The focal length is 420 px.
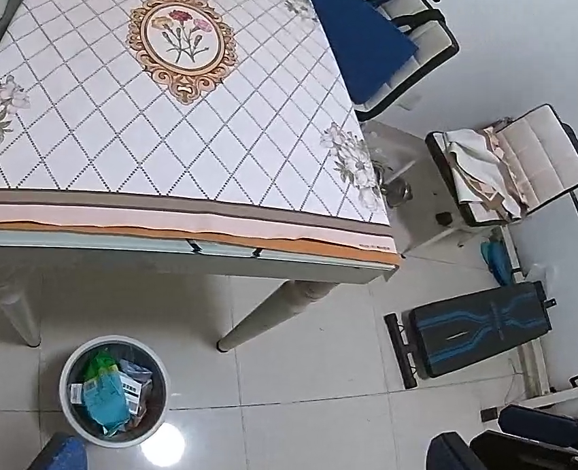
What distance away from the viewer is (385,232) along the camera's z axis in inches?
27.52

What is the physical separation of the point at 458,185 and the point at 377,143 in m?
0.592

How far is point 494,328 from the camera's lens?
1.673 meters

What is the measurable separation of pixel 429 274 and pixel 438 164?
0.542m

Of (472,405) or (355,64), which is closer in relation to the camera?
(355,64)

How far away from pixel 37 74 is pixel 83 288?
71.2cm

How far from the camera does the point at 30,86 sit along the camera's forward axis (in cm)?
51.2

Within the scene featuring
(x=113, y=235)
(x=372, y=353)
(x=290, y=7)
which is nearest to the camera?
(x=113, y=235)

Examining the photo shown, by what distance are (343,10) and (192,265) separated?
115.5cm

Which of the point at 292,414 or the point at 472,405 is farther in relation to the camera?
the point at 472,405

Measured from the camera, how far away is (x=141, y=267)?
532mm

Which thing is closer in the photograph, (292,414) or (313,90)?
(313,90)

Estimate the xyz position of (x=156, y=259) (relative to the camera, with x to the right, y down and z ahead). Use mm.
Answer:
(-170, 29, 520)

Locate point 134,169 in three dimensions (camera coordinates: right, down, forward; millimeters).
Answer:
(-201, -92, 526)

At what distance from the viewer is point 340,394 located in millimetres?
1328

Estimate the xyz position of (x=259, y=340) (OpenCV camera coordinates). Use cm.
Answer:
(-9.1, 32.7, 127.1)

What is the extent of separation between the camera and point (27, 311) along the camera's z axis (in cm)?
69.8

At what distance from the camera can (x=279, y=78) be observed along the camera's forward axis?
76.9 centimetres

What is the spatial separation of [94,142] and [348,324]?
117.5 centimetres

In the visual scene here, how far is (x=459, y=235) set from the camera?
7.143ft

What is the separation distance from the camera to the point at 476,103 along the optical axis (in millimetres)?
1953

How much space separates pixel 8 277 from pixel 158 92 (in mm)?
368

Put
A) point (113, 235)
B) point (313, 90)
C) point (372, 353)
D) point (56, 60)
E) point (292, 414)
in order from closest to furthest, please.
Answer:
point (113, 235)
point (56, 60)
point (313, 90)
point (292, 414)
point (372, 353)
